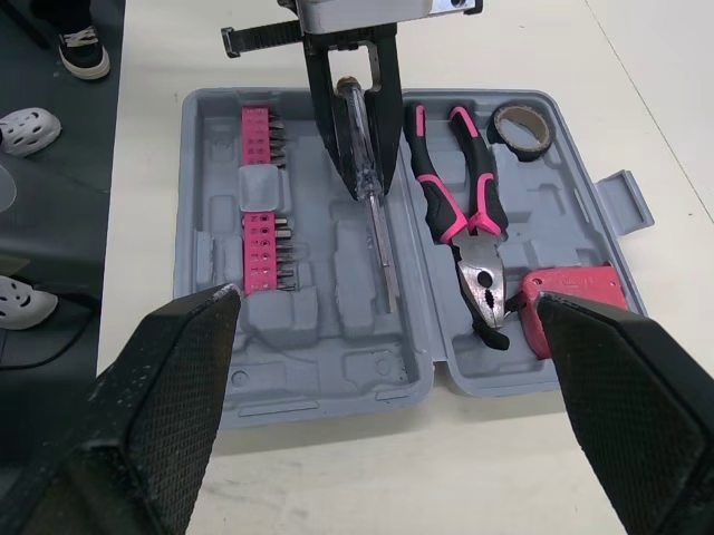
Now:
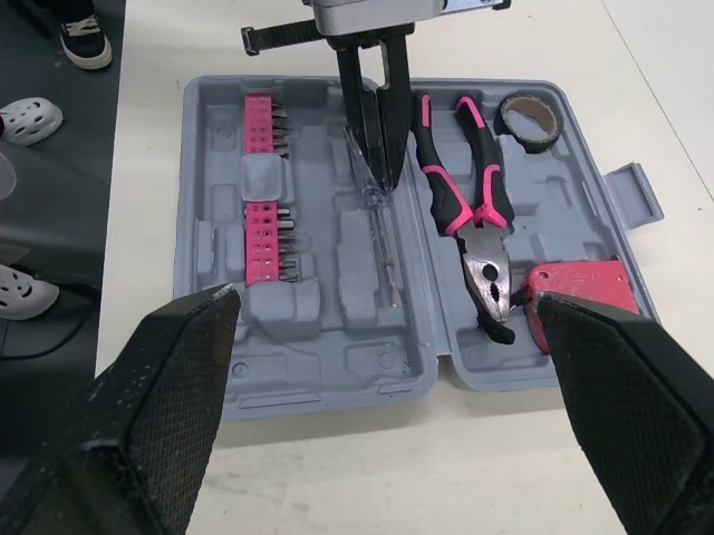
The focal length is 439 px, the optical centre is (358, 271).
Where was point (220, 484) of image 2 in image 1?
[220, 491]
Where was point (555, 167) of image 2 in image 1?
[547, 175]
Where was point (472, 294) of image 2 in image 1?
[467, 301]
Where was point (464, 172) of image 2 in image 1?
[458, 180]
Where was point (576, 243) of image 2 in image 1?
[568, 249]
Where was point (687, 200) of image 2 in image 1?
[678, 205]
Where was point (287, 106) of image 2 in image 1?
[283, 117]
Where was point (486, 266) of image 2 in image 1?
[481, 273]
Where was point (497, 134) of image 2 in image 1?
[490, 143]
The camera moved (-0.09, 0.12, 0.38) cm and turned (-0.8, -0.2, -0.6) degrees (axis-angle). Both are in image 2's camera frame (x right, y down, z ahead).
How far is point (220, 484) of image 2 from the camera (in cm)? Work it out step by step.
Same point in image 1: (220, 491)
Lens distortion: small
Without the rotation = (220, 491) rotated by (0.8, 0.2, 0.6) degrees = (220, 482)
Disparity in y = 482 - 484 = -2 px, too small to triangulate
Depth by eye ≈ 19.3 cm
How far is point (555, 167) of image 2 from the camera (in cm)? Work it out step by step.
Same point in image 1: (547, 175)
Lens distortion: small
Without the rotation = (547, 175) rotated by (0.8, 0.2, 0.6) degrees = (550, 170)
Disparity in x = 550 - 555 = -5 px, too small to triangulate
Depth by eye ≈ 27.9 cm
